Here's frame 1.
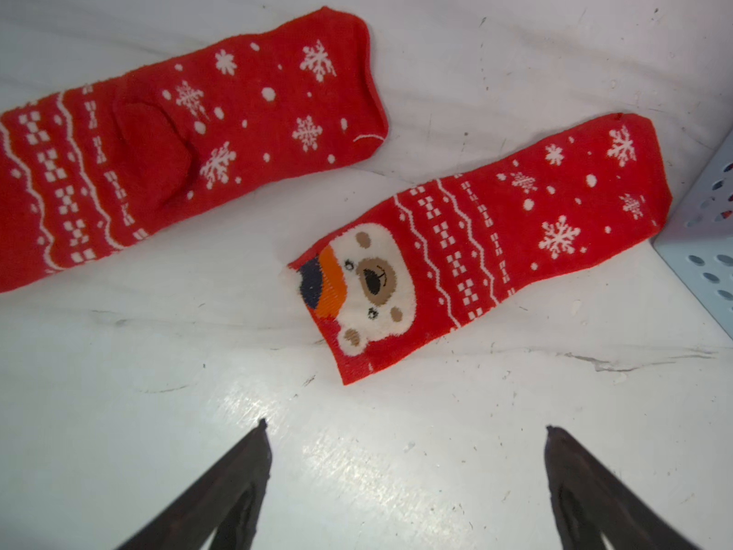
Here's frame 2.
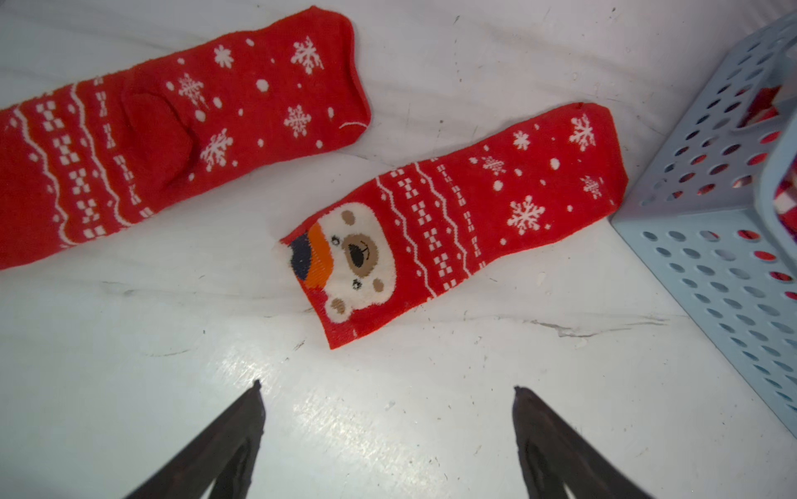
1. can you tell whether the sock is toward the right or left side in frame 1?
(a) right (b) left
(b) left
